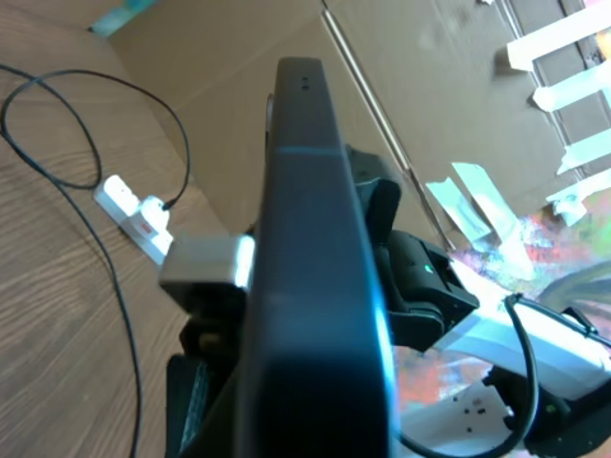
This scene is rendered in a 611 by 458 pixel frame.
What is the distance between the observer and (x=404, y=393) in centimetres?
106.3

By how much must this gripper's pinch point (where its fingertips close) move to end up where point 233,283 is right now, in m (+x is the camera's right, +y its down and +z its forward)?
(-0.021, -0.012, 0.073)

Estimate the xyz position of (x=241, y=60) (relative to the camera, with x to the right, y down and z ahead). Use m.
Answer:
(-0.141, -0.367, 0.891)

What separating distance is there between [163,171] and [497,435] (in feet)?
2.343

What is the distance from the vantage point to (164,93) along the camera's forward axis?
3.034 ft

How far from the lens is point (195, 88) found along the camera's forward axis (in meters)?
0.920

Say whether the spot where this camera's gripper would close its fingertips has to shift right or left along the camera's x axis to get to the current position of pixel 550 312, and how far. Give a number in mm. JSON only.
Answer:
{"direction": "right", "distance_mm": 218}

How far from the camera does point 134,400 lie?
463mm

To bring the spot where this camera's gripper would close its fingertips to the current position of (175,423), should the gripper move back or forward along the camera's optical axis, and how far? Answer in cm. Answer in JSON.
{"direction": "forward", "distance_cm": 9.1}

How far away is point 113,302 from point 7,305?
0.484 feet

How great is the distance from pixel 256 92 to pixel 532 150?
610mm

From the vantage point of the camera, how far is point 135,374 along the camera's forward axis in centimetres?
48.5

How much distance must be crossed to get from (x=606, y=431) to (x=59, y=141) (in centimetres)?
71.3

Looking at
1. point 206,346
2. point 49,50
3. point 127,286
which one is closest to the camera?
point 206,346

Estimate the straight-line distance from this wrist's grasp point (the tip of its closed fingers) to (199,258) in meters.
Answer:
0.090

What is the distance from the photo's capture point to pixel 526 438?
410mm

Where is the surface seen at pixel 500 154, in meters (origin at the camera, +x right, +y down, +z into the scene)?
(0.420, -0.161, 0.929)

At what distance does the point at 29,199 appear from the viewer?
46.0 cm

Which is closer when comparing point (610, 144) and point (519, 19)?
point (519, 19)

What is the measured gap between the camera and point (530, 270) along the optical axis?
101.1 cm

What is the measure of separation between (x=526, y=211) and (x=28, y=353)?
3.194ft

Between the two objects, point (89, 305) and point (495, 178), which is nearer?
point (89, 305)

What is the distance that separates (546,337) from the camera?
0.352 meters

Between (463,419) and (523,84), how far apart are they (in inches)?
28.56

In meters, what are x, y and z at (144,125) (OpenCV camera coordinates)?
(-0.345, -0.222, 0.857)

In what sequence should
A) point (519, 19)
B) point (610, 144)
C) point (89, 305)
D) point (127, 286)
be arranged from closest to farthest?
point (89, 305) → point (127, 286) → point (519, 19) → point (610, 144)

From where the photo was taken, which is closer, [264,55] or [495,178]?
[264,55]
